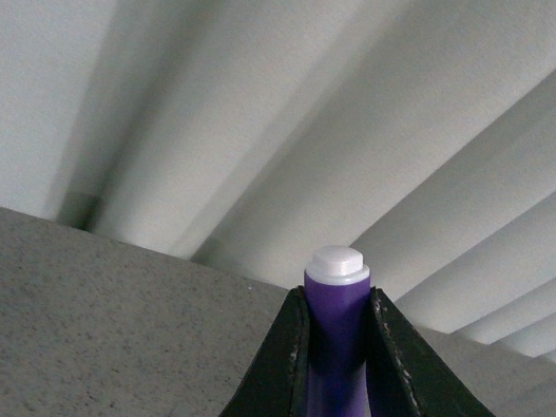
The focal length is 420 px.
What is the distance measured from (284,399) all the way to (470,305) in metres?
0.58

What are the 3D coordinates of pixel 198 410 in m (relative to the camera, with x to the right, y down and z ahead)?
(-0.062, 0.158, 0.327)

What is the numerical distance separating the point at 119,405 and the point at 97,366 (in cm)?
3.2

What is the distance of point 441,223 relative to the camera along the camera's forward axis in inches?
17.72

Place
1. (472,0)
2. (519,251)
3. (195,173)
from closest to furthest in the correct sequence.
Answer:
(472,0)
(195,173)
(519,251)

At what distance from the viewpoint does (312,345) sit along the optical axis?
0.09 m

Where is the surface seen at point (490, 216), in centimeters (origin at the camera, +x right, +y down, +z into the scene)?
(22.3, 0.9, 43.2)

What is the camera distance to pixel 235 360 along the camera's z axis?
14.92 inches

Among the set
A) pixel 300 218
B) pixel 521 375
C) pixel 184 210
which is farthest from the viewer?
pixel 521 375

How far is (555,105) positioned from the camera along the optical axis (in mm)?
365

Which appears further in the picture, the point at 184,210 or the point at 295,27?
the point at 184,210

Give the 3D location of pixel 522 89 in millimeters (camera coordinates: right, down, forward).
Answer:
(184, -90, 309)

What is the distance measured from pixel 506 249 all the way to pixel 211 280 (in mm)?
357

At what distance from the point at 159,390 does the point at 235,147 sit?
19.4 centimetres

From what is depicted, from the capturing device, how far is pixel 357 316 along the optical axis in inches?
3.46

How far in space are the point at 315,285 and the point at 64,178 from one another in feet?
1.02

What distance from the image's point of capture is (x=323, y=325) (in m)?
0.09

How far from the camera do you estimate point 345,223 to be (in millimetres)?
412

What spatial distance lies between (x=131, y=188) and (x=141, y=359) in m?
0.15

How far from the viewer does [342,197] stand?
1.301 ft

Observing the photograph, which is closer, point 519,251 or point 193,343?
point 193,343

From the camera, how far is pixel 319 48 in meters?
0.27

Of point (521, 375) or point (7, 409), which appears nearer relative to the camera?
point (7, 409)
